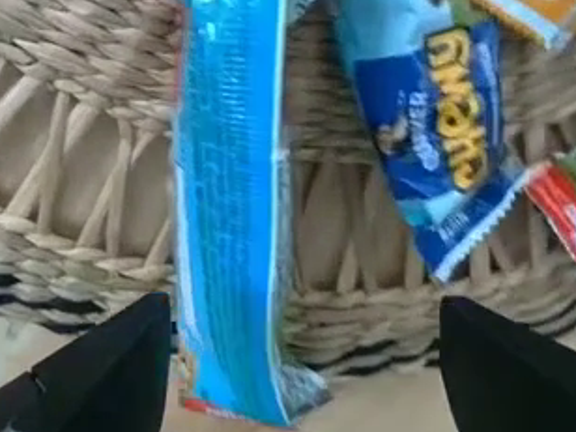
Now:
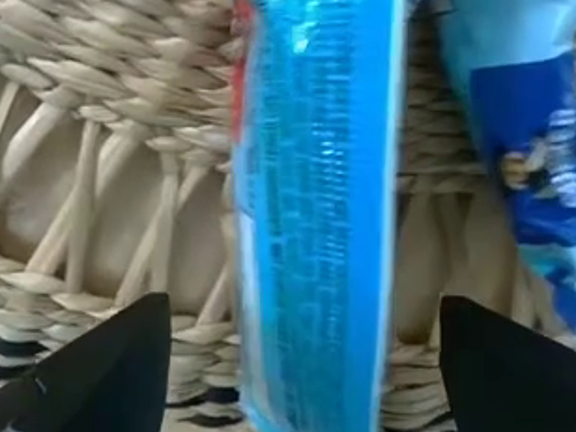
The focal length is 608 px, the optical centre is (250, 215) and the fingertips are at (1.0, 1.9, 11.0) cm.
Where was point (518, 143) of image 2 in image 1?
[388, 118]
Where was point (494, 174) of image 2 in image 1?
[373, 143]
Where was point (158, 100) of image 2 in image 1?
[116, 77]
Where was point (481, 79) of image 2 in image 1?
[362, 69]
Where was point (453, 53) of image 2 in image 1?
[344, 48]
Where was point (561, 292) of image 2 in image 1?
[426, 238]
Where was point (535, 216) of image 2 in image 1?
[403, 176]
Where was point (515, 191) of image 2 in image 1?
[387, 156]
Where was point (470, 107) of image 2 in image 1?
[355, 91]
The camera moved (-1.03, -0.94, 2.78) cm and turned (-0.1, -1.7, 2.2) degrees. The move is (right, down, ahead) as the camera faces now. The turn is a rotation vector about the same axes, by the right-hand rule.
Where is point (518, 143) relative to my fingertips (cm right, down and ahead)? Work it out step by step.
Same point in image 1: (388, 118)
Lens distortion: small
With the camera's turn undone = (388, 118) rotated by (0.1, 1.7, -2.2) degrees = (403, 111)
Disparity in x = 403 - 518 = -115 px
Pixels from centre = 403 - 250 = 153 px
Depth = (focal length * move right - pixels from centre * move ahead) / disparity = (608 * (-1.03) - 153 * 2.78) / (-115) = (-626.24 - 425.34) / (-115) = -1051.58 / (-115) = 9.1 cm
Right of the camera = (x - centre x) * depth / focal length = (518 - 250) * 9.1 / 608 = 4.0 cm
Down from the camera = (y - centre y) * depth / focal length = (143 - 215) * 9.1 / 608 = -1.1 cm
Offset = (right, down, depth) - fingertips = (4.0, -1.1, 9.1) - (1.0, 1.9, 11.0) = (3.0, -3.0, -1.9) cm
Between the fingers? no
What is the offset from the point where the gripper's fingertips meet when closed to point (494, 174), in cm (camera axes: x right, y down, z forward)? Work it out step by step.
Same point in image 1: (373, 143)
Lens distortion: small
With the camera's turn undone = (373, 143) rotated by (0.1, 1.7, -2.2) degrees = (389, 136)
Disparity in x = 389 - 494 = -105 px
Pixels from centre = 389 - 250 = 139 px
Depth = (focal length * move right - pixels from centre * move ahead) / disparity = (608 * (-1.03) - 139 * 2.78) / (-105) = (-626.24 - 386.42) / (-105) = -1012.66 / (-105) = 9.6 cm
Right of the camera = (x - centre x) * depth / focal length = (494 - 250) * 9.6 / 608 = 3.9 cm
Down from the camera = (y - centre y) * depth / focal length = (174 - 215) * 9.6 / 608 = -0.6 cm
Offset = (right, down, depth) - fingertips = (3.9, -0.6, 9.6) - (1.0, 1.9, 11.0) = (2.9, -2.5, -1.4) cm
Between the fingers? no
